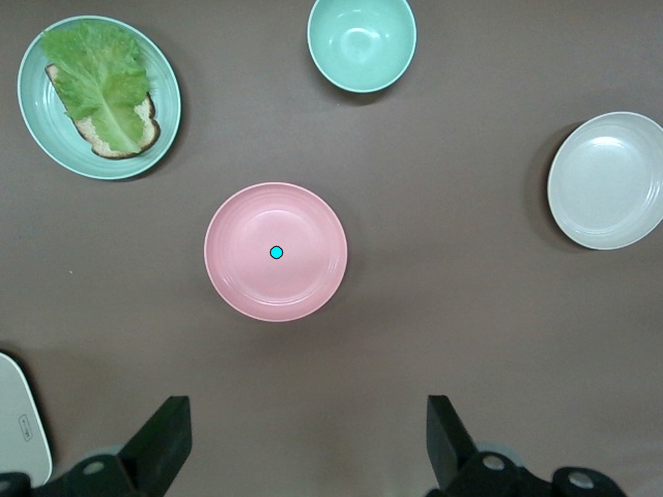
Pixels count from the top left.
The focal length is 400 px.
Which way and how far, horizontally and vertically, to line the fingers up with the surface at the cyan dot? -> 75 mm left, 25 mm up
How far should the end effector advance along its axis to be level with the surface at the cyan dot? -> 421 mm
